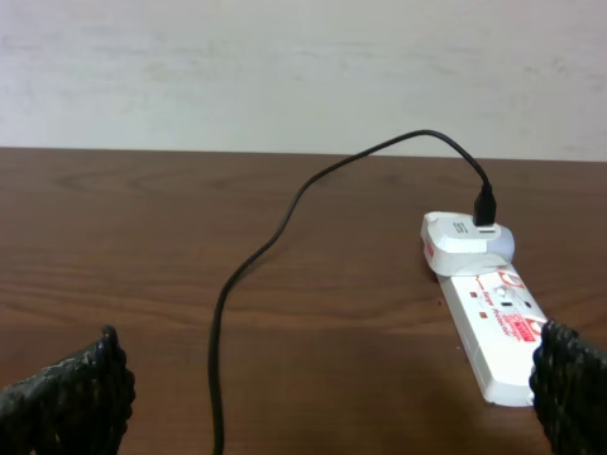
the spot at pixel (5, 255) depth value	0.41 meters
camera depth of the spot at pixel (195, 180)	0.55 meters
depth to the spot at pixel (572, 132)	0.58 meters
